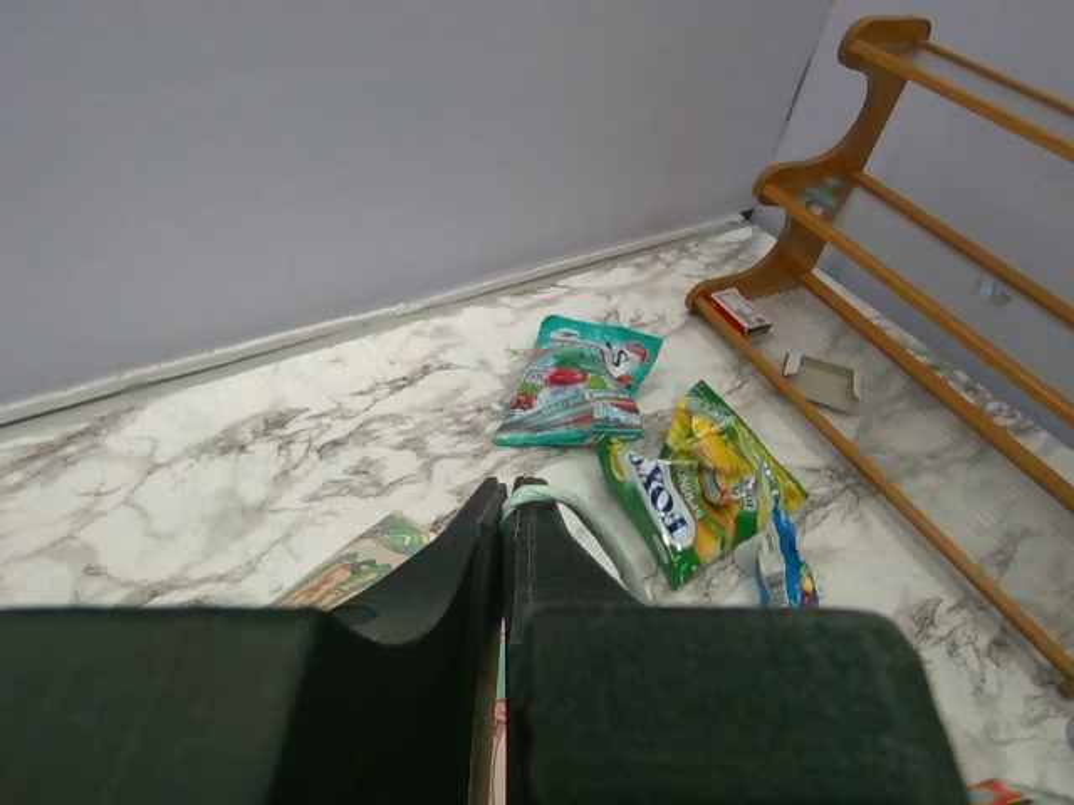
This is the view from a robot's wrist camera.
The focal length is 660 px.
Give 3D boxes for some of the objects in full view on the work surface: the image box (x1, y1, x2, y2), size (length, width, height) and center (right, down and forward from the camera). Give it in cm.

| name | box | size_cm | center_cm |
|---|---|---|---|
| teal snack bag | [495, 315, 663, 446] | [14.8, 11.6, 5.3] | [4.4, -1.5, 61.4] |

